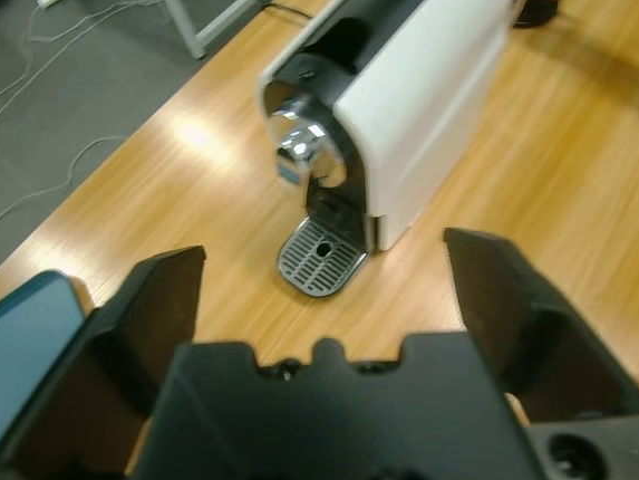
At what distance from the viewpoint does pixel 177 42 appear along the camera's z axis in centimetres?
180.6

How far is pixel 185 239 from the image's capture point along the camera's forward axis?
1.404 ft

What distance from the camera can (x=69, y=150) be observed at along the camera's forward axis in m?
1.591

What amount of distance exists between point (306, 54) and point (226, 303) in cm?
27.1

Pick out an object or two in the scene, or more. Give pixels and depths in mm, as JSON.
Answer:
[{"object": "white coffee machine", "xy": [429, 80], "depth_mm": 226}, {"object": "metal drip tray", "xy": [319, 255], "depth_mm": 367}, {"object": "teal tray", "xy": [11, 348], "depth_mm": 395}]

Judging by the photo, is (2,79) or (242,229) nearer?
(242,229)

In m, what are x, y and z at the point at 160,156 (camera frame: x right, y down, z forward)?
(-0.231, -0.119, 0.495)

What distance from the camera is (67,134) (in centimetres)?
163.8

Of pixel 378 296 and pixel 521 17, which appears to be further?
pixel 521 17

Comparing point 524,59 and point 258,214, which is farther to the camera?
point 524,59

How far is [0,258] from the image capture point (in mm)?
1381

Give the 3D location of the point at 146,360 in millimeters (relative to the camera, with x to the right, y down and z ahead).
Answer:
(-44, 31, 82)

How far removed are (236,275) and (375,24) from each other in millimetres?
285

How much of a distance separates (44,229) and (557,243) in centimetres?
65.5

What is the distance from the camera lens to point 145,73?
5.726 feet

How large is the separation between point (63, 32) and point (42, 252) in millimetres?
2275

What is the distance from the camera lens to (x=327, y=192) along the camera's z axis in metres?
0.291

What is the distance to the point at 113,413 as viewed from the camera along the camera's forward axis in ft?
0.246
